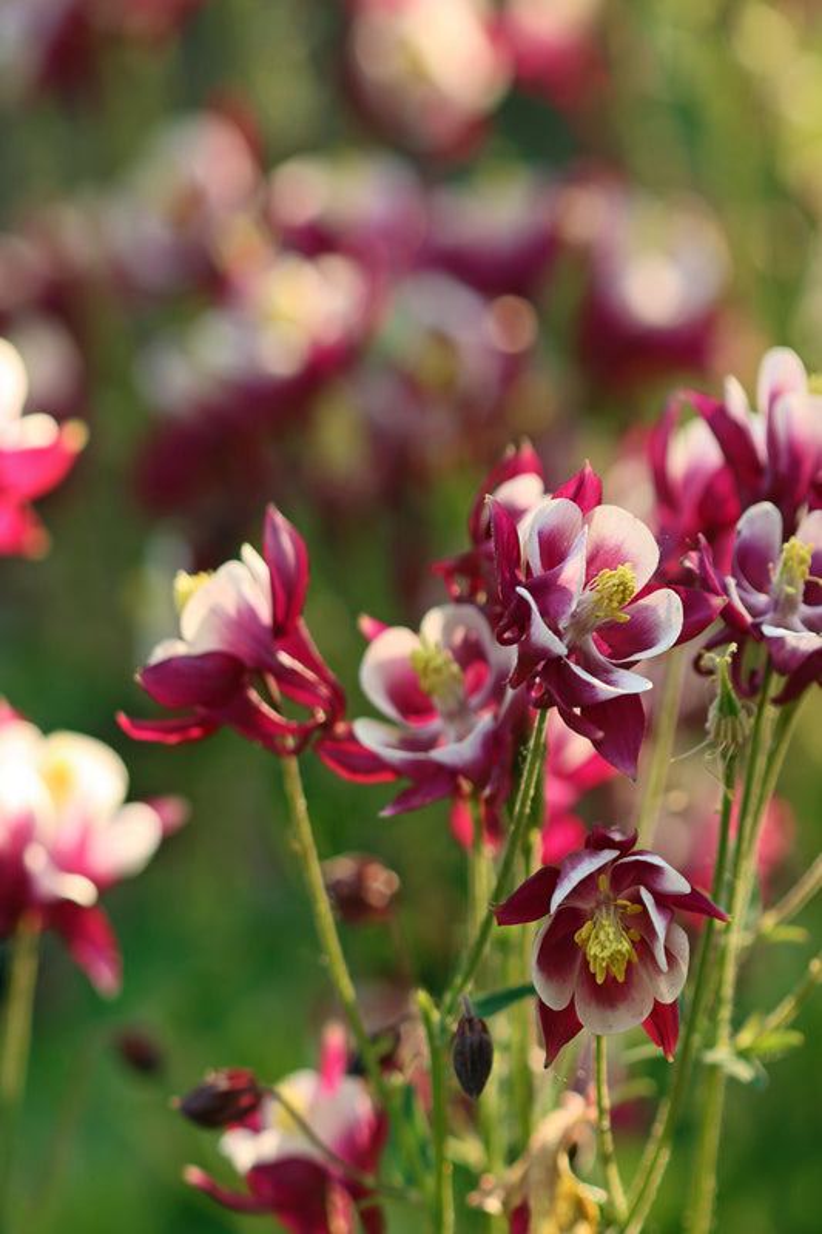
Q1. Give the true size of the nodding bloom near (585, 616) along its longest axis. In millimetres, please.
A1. around 60mm

